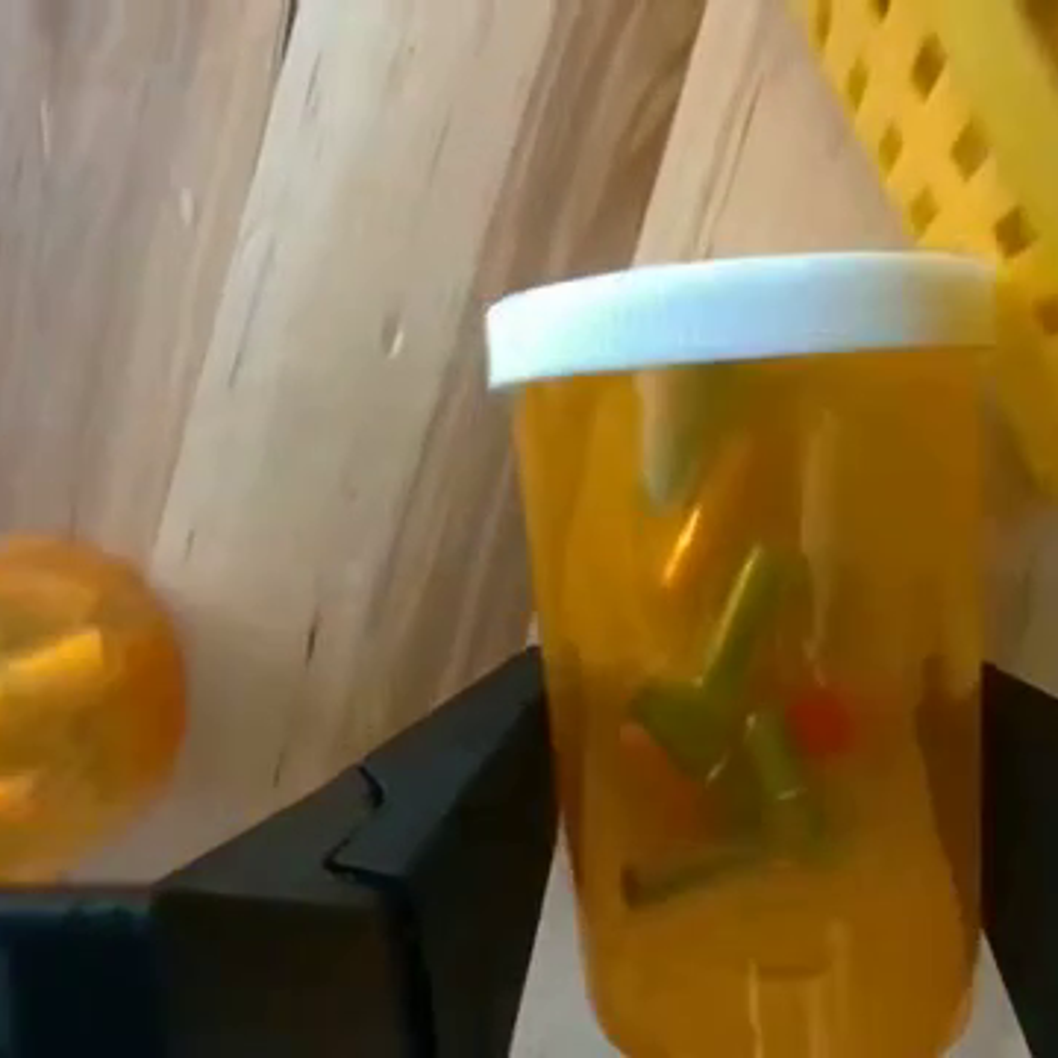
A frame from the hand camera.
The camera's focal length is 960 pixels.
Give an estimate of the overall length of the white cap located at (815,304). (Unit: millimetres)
close to 40 mm
